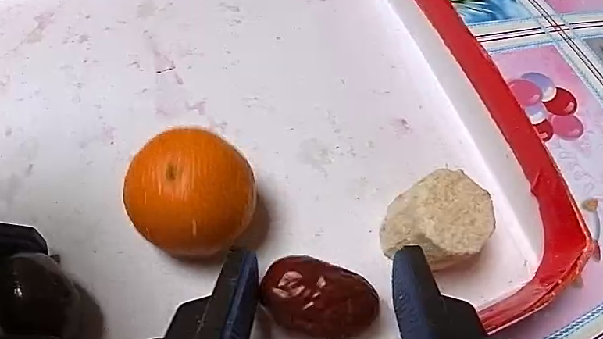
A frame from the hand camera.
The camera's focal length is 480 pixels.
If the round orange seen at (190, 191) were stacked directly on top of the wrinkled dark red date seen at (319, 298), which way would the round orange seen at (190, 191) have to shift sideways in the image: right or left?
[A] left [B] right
[B] right
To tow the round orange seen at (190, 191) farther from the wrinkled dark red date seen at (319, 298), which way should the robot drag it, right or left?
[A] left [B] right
[A] left
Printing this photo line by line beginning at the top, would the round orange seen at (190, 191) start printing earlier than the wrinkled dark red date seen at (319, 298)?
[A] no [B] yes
[B] yes
